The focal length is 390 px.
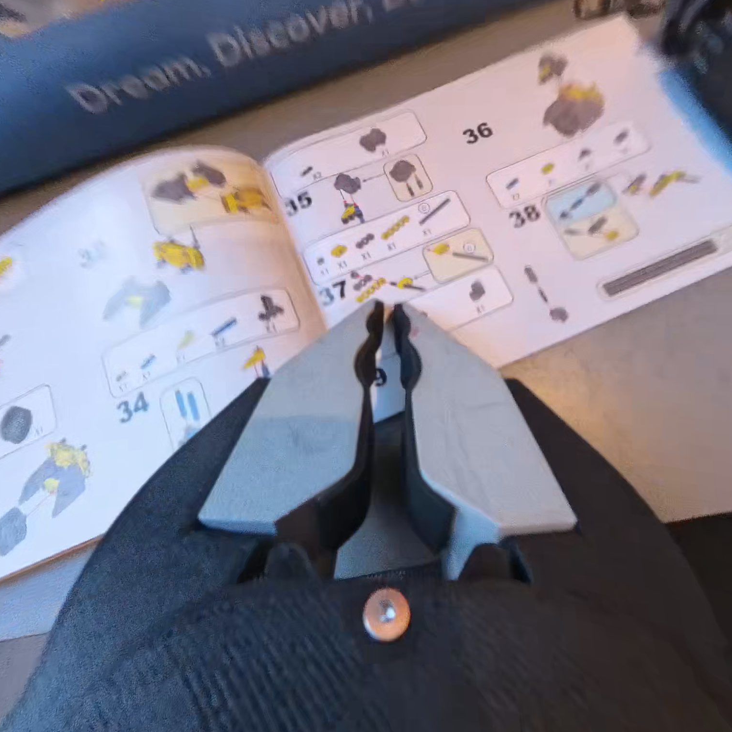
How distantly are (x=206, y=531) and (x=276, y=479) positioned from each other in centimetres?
1.3

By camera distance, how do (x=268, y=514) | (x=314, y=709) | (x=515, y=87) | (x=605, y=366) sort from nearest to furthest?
(x=314, y=709) → (x=268, y=514) → (x=605, y=366) → (x=515, y=87)

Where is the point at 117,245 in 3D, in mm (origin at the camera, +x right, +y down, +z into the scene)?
(-94, -46, 151)

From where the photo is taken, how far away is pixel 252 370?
0.445 ft

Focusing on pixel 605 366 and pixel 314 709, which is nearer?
pixel 314 709

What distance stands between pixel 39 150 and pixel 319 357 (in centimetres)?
16.9

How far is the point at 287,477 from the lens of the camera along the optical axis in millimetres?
74

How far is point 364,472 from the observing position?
7.7 cm

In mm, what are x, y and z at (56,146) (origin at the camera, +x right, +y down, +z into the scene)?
(-132, -95, 170)

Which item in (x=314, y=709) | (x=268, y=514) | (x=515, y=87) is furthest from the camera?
(x=515, y=87)

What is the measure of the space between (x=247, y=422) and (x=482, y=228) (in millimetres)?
119

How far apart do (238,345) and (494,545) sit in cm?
10.6

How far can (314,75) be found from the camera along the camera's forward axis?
0.574ft

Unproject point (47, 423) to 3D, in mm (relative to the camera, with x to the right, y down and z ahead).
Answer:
(-118, 20, 154)

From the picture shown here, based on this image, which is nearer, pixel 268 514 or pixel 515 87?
pixel 268 514

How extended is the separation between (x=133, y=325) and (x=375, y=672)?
14.1cm

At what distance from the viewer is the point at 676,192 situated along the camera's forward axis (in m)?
0.147

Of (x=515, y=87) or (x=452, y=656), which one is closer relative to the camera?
(x=452, y=656)

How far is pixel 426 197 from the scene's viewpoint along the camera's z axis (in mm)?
156

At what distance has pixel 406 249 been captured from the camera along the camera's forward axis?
0.151 metres

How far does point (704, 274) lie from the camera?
0.140 meters

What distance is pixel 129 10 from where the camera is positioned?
13.1cm

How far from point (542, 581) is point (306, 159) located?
176mm
